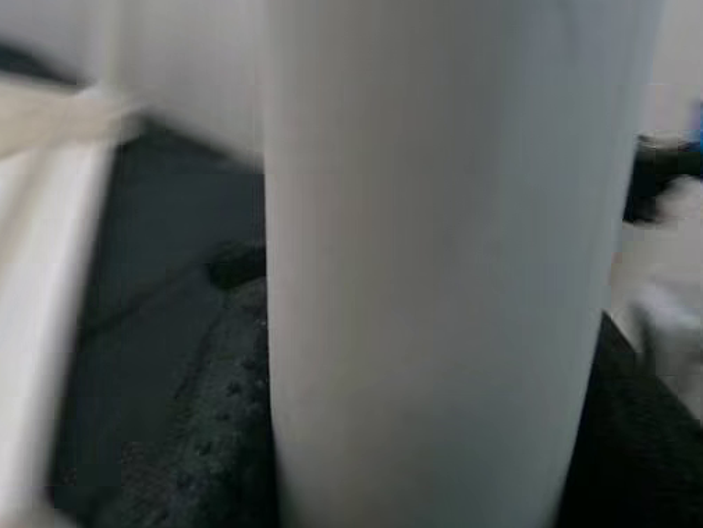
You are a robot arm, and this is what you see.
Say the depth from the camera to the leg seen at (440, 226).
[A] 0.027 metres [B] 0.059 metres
[B] 0.059 metres
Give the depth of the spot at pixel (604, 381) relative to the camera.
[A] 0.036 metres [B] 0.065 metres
[B] 0.065 metres
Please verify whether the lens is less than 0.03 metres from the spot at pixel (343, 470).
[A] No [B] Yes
[A] No
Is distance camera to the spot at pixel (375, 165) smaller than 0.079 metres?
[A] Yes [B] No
[A] Yes
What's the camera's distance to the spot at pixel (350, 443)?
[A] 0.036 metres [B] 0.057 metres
[B] 0.057 metres
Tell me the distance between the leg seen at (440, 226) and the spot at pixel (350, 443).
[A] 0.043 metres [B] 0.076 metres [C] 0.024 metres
[C] 0.024 metres
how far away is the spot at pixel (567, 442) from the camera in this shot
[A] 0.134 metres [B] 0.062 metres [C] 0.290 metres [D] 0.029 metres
[B] 0.062 metres
